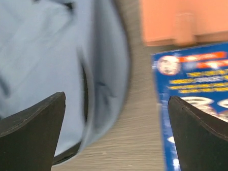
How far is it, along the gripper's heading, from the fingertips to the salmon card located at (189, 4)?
13 cm
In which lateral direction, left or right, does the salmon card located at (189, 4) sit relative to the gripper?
Right
